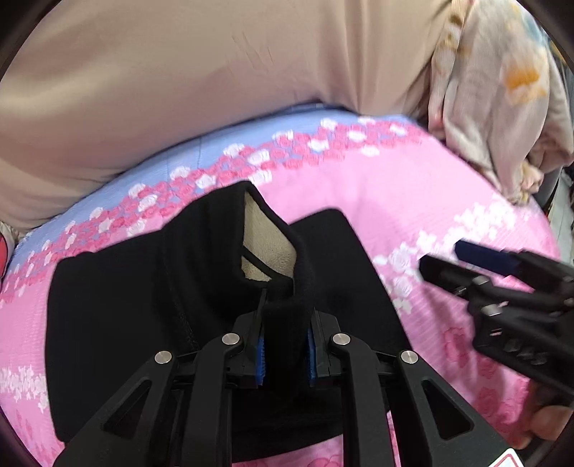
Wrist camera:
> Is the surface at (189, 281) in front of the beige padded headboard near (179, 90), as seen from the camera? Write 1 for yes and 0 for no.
1
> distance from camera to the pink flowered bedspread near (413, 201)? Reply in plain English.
The camera is 247 mm from the pink flowered bedspread near (413, 201).
